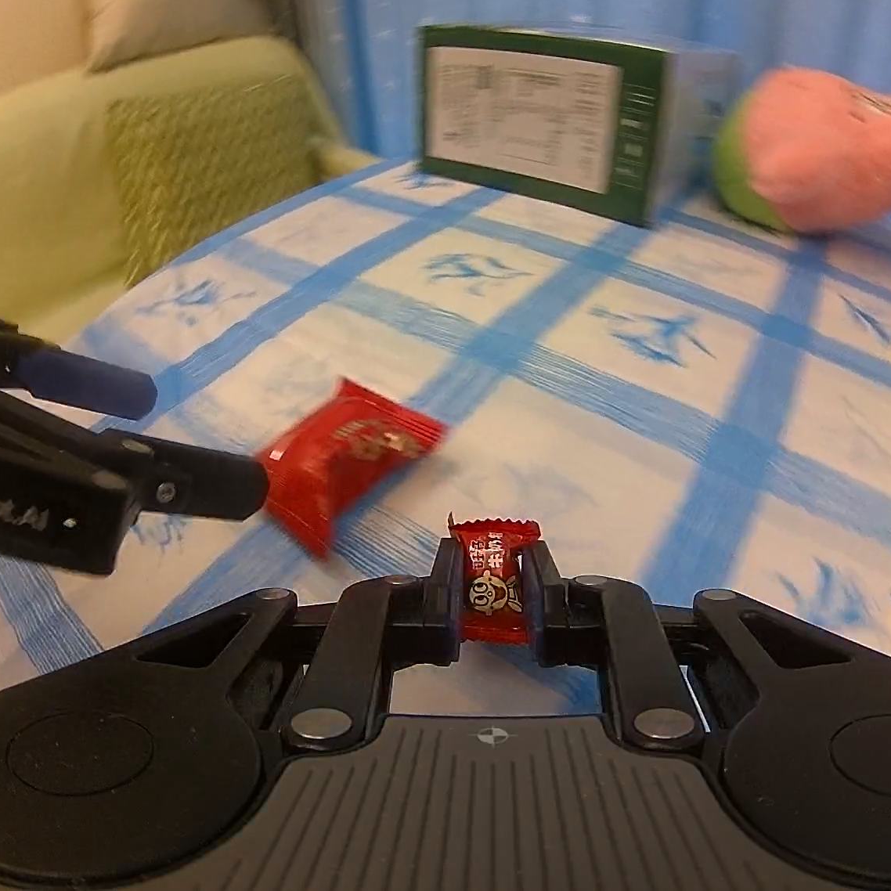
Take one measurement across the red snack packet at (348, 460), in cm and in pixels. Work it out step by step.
True size ≈ 3.2 cm
Edge pixels: (305, 418), (373, 485)
Size in the image = sqrt((373 - 305)^2 + (485 - 418)^2) = 95 px
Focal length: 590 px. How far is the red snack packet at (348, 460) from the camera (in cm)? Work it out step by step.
Distance = focal length * true size / size in the image = 590 * 3.2 / 95 = 19.9 cm
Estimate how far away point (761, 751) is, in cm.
4.9
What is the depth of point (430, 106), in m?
0.411
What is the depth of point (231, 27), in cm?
97.4
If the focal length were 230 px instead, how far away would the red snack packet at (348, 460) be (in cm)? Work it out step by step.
Distance = focal length * true size / size in the image = 230 * 3.2 / 95 = 7.7 cm
